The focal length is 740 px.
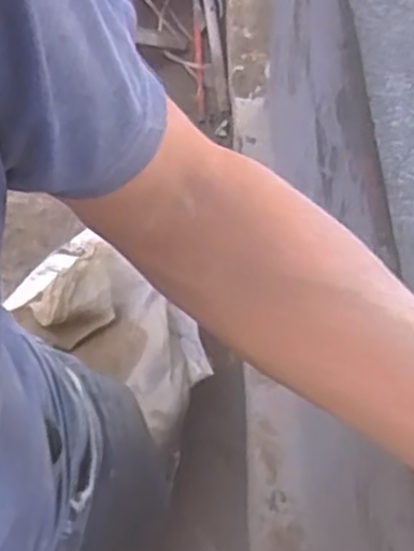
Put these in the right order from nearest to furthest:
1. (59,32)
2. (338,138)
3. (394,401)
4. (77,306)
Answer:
(59,32) → (394,401) → (338,138) → (77,306)

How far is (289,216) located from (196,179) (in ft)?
0.154

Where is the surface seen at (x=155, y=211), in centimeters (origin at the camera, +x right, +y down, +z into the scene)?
(-2.4, -3.0, 33.9)

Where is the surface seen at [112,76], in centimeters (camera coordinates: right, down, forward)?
(-3.4, -7.2, 25.9)

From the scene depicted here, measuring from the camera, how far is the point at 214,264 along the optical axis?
340 mm

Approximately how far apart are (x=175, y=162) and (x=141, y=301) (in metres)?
1.324

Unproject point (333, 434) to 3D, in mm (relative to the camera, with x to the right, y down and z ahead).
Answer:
(239, 291, 1434)

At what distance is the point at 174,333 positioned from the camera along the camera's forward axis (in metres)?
1.702

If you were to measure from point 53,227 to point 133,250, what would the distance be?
149.2cm

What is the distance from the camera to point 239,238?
13.31 inches

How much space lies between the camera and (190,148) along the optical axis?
33.8cm

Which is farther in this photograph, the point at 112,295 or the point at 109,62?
the point at 112,295

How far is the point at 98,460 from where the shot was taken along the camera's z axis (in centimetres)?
60.9

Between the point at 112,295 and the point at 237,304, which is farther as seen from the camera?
the point at 112,295

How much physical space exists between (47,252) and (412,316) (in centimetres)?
151.4

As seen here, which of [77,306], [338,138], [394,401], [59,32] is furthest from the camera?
[77,306]

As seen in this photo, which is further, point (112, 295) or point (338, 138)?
point (112, 295)

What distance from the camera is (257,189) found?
1.122 feet

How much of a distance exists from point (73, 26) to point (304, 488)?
130.6 cm

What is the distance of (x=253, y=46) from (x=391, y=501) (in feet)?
4.046

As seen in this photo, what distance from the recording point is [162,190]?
338 mm

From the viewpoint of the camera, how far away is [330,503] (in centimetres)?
140.9

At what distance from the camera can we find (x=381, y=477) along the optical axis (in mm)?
1373
